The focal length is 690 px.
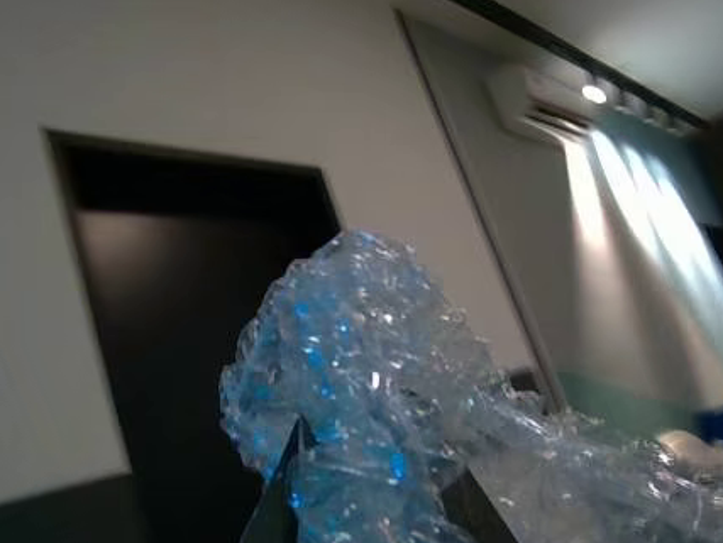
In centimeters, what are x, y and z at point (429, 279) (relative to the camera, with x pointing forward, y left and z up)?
(12.7, -1.2, -0.2)

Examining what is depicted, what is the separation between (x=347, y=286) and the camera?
0.376 feet

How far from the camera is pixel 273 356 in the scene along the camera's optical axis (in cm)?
10.9

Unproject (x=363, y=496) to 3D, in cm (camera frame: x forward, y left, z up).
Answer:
(8.0, 0.0, -2.7)

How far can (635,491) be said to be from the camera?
4.53 inches

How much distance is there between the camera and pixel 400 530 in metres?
0.076

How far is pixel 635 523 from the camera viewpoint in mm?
113

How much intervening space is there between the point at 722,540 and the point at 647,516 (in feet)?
0.038

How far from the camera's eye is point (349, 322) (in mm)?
109

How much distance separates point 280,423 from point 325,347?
1.6 cm

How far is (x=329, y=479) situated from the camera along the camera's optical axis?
0.082 meters

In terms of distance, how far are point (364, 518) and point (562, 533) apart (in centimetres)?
5.1

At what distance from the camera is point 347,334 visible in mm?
106

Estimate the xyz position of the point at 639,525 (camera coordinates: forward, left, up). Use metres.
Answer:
(0.113, -0.045, -0.041)

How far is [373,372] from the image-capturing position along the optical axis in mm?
99
